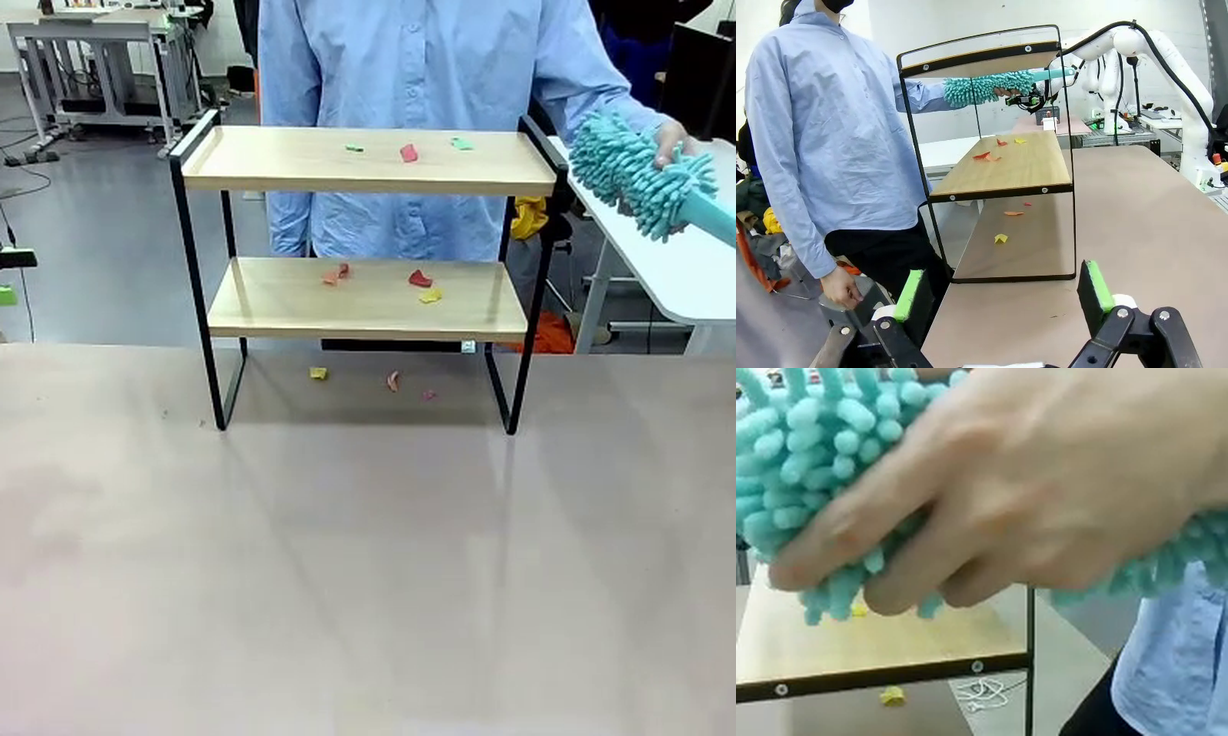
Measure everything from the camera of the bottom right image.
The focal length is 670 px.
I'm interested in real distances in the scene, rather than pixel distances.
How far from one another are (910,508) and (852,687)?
0.841 ft

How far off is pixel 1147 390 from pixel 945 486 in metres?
0.06

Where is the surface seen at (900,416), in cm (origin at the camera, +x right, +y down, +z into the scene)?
(-2.2, -3.9, 18.7)

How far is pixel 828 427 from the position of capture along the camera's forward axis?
0.594 feet

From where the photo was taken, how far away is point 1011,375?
18.1cm

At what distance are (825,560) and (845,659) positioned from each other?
25.6cm

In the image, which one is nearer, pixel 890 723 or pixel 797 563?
pixel 797 563

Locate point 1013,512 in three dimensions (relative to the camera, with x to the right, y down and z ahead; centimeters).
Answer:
(0.8, -1.1, 18.0)

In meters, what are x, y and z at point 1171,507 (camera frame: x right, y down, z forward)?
(0.054, -0.014, 0.189)

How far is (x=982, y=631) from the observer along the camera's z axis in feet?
1.49

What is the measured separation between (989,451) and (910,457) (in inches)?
0.82

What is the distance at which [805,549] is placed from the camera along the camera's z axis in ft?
0.60

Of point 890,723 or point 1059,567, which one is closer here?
point 1059,567

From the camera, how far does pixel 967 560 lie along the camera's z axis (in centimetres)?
19.1

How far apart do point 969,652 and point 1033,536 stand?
9.85 inches

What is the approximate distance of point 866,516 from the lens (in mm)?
177

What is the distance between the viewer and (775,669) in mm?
426

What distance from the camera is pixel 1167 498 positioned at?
0.613 feet

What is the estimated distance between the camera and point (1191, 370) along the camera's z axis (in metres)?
0.18

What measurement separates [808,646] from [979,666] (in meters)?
0.12
